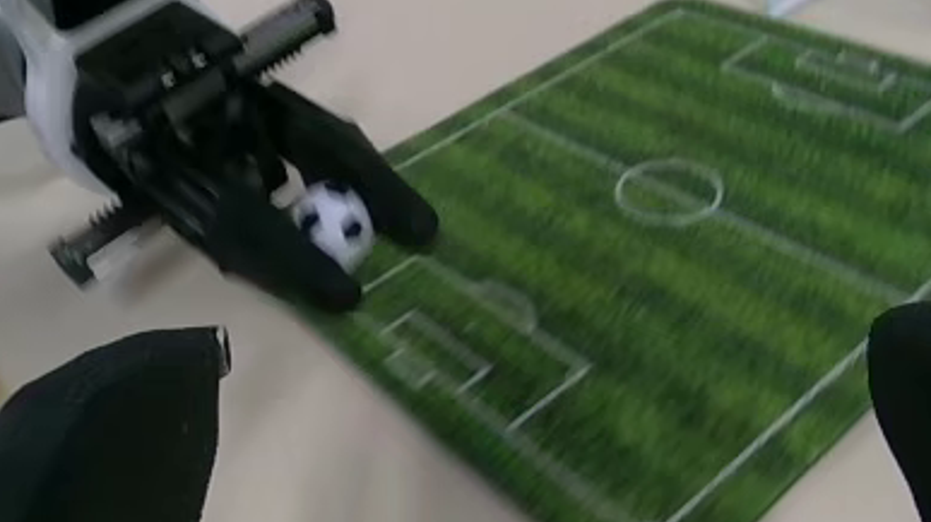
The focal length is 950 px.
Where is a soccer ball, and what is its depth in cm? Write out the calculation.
Pixel: (330, 217)
Edges: (305, 190), (370, 254)
Apparent size = √((370 − 305)² + (254 − 190)²) = 91 px
True size ≈ 2.4 cm
Depth = focal length × true size / apparent size = 950 × 2.4 / 91 = 25.1 cm
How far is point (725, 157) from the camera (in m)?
0.328
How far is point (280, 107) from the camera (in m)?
0.276
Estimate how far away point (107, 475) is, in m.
0.074
